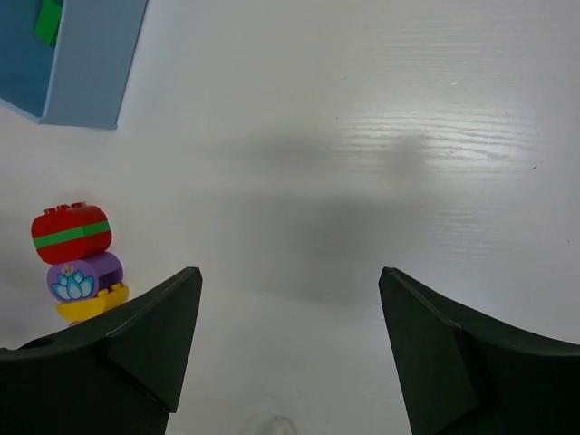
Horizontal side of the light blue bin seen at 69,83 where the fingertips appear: right
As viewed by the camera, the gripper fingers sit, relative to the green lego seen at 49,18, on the right.
